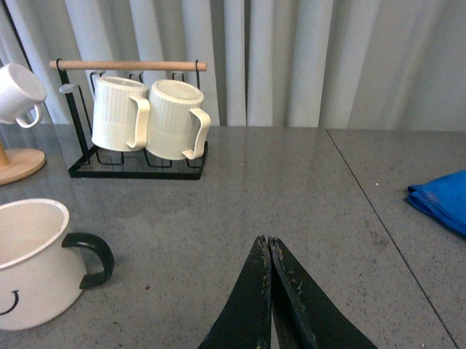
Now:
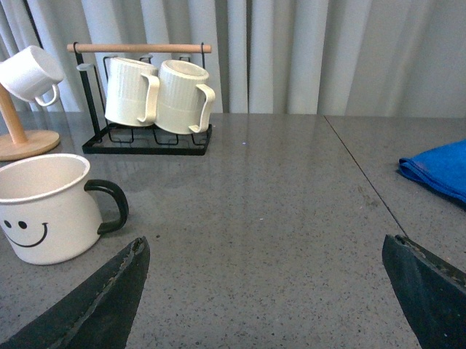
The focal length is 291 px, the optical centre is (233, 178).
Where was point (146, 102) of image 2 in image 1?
[136, 126]
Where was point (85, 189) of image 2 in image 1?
[63, 246]
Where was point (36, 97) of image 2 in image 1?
[17, 119]
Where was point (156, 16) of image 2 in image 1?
[147, 24]
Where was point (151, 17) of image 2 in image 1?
[143, 25]
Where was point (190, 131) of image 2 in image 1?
[184, 157]
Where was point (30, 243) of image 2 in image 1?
[1, 311]
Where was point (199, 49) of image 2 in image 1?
[193, 66]
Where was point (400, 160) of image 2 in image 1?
[409, 188]
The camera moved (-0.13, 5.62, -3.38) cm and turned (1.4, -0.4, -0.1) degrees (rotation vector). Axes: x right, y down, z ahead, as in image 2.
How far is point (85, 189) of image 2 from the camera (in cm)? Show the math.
Match in image 1: (63, 246)
Lens distortion: small
Without the rotation = (63, 246) rotated by (-1.4, 0.4, 0.1) degrees = (65, 253)
Shift in y = 253 - 189 = 64 px
Pixels from centre = 253 - 178 = 75 px
Depth = (focal length * move down - pixels from centre * move ahead) / shift = (291 * 5.62 - 75 * (-3.38)) / 64 = (1635.42 - (-253.5)) / 64 = 1888.92 / 64 = 29.5 cm
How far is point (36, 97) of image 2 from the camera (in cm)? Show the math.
Match in image 1: (17, 119)
Lens distortion: small
Without the rotation = (17, 119) rotated by (-1.4, 0.4, 0.1) degrees = (21, 126)
Shift in y = 126 - 97 = 29 px
Pixels from centre = 126 - 178 = -52 px
Depth = (focal length * move down - pixels from centre * move ahead) / shift = (291 * 5.62 - (-52) * (-3.38)) / 29 = (1635.42 - 175.76) / 29 = 1459.66 / 29 = 50.3 cm
